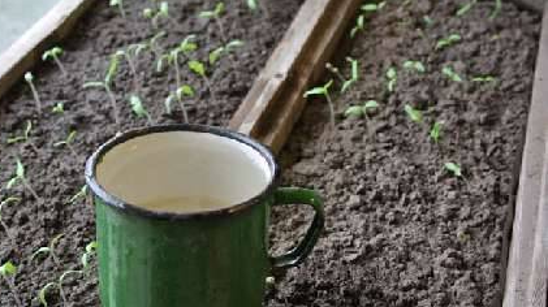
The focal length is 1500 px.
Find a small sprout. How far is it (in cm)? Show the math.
Position in the image: (108, 85)
Edges: (112, 55), (117, 128)
Size in pixels = sqrt((117 - 112)^2 + (128 - 55)^2) = 73 px
Real size ≈ 4.8 cm
Distance = focal length * real size / size in pixels = 1500 * 4.8 / 73 = 98.6 cm
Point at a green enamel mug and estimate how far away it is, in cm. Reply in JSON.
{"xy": [188, 232], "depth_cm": 68.7}
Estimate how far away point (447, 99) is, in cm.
98.9
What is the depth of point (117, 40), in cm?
106.2
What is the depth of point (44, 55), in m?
1.01
